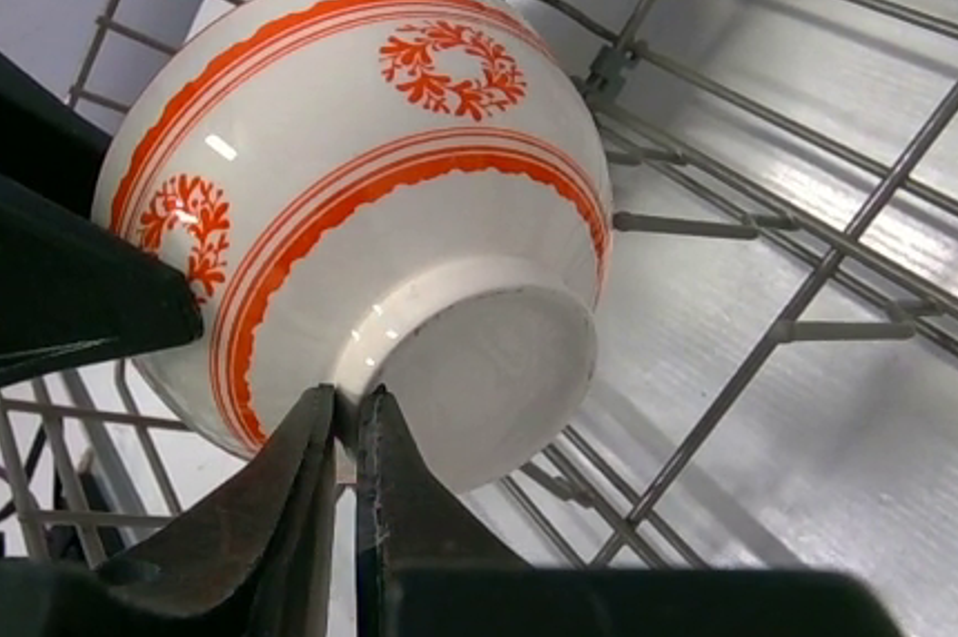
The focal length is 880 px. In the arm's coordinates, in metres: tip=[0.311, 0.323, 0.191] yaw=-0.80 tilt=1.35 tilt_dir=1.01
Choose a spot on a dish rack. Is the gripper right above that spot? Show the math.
Dish rack: at (832, 87)
Where the gripper would land: (475, 437)
Error right in the image ≈ 0.031 m
Error up in the image ≈ 0.133 m
Image right, in the arm's axes = (cos(yaw), sin(yaw)) = (cos(-0.80), sin(-0.80)) = (0.697, -0.717)
Image up, in the arm's axes = (-sin(yaw), cos(yaw)) = (0.717, 0.697)
Move = error right × image right + error up × image up = 0.031 × (0.697, -0.717) + 0.133 × (0.717, 0.697) = (0.117, 0.070) m
New position = tip + move = (0.311, 0.323) + (0.117, 0.070) = (0.428, 0.393) m
Length of the move = √(0.117² + 0.070²) = 0.136 m
Lined up (within 0.02 m)? 0.136 ≥ 0.02, so no
